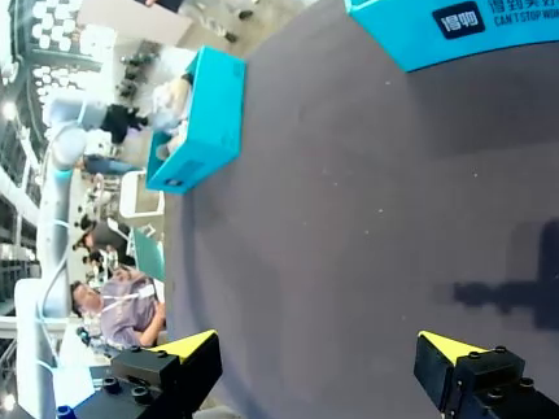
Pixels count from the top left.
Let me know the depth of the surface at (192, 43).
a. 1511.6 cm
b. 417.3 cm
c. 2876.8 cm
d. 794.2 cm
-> b. 417.3 cm
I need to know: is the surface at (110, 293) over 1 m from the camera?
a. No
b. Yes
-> b. Yes
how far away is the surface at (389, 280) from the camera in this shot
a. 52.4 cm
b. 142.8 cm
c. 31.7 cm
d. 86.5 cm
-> c. 31.7 cm
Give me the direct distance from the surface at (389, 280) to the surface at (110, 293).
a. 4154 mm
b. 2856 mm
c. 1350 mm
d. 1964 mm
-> d. 1964 mm
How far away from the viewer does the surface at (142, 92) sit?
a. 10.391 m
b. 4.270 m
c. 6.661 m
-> c. 6.661 m
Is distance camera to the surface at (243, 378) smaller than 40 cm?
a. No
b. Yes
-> a. No
